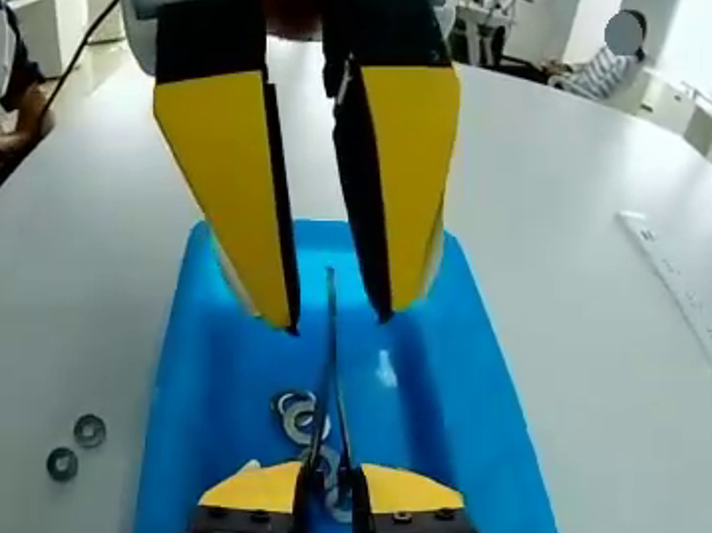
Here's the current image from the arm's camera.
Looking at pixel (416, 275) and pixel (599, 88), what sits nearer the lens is pixel (416, 275).
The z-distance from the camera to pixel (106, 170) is 0.29 m.
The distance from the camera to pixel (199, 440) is 0.15 m.
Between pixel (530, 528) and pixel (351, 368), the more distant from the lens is pixel (351, 368).
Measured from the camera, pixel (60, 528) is 0.11 m away.
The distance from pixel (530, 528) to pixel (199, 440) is 0.13 m.
